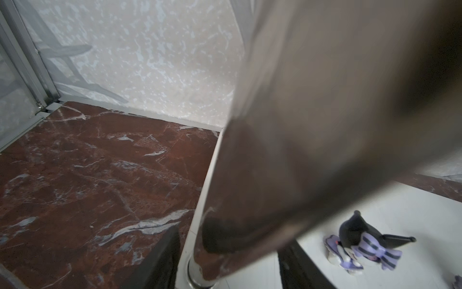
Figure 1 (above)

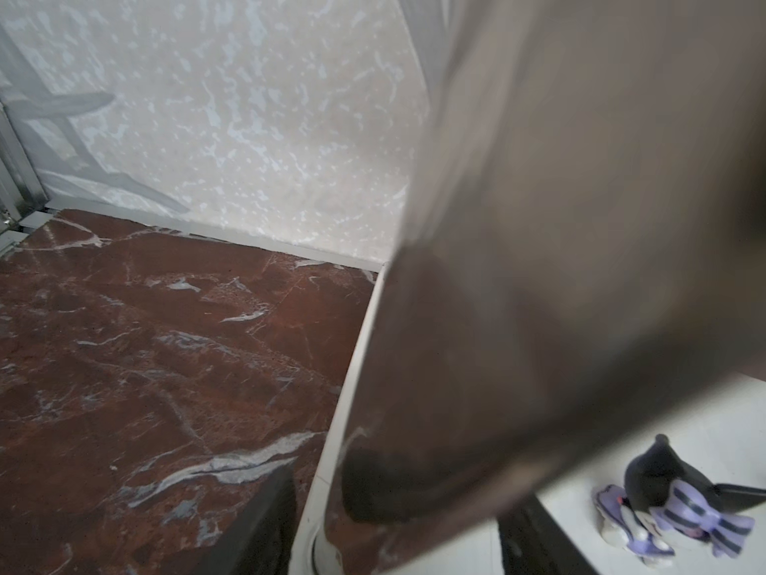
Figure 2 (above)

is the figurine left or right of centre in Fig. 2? right
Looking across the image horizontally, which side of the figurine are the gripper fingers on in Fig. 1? left
